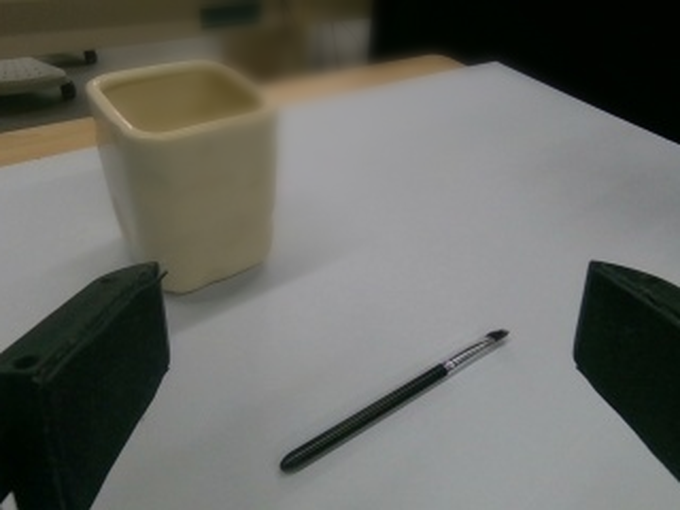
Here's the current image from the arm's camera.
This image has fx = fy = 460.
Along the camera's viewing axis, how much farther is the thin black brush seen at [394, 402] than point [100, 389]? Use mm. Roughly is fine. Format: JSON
{"value_mm": 170}

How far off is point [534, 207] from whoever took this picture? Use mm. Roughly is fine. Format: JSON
{"value_mm": 395}

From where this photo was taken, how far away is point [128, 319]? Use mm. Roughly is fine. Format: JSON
{"value_mm": 76}

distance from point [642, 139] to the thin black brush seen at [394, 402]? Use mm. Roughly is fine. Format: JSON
{"value_mm": 472}

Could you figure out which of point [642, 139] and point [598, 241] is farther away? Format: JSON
{"value": "point [642, 139]"}

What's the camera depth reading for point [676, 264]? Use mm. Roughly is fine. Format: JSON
{"value_mm": 361}

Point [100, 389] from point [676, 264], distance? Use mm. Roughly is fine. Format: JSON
{"value_mm": 415}

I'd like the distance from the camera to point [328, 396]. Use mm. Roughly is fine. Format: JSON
{"value_mm": 239}

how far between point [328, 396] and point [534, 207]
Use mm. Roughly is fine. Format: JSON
{"value_mm": 258}

